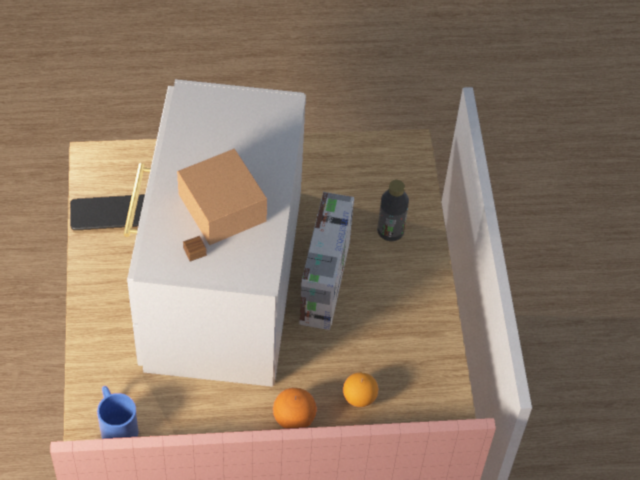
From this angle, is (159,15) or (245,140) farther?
(159,15)

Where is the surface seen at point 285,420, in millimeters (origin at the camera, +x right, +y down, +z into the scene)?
(-61, 319, 2564)

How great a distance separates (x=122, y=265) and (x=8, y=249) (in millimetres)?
1007

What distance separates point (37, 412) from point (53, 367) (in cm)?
12.6

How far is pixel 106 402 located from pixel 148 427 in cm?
9.9

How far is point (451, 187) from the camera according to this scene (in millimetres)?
3124

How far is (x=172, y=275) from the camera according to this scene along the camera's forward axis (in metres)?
2.425

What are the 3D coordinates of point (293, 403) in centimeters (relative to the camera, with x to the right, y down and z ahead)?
(-4.7, 28.9, 256.1)

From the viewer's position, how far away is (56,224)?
3.763 meters

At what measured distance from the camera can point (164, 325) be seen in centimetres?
252.0

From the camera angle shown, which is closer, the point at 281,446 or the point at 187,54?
the point at 281,446

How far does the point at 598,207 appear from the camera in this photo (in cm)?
386.8

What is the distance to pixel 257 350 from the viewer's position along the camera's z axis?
2.558 metres

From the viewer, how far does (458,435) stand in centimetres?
252.6

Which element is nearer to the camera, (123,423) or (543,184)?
(123,423)

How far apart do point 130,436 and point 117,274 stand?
36.6cm

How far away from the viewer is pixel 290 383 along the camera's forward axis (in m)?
2.665
